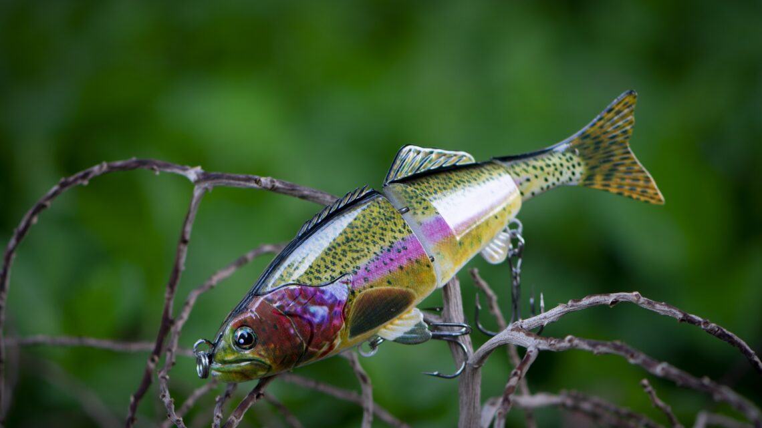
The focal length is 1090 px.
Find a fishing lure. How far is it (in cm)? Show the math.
Location: (408, 247)
Endpoints: (198, 361), (632, 121)
Apparent size = sqrt((632 - 198)**2 + (361 - 121)**2) = 496 px
Actual size ~ 16.3 cm
Distance = focal length * actual size / apparent size = 1090 * 16.3 / 496 = 35.8 cm
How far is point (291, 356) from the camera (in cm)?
34.1
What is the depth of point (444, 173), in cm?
38.3
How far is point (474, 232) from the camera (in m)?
0.38
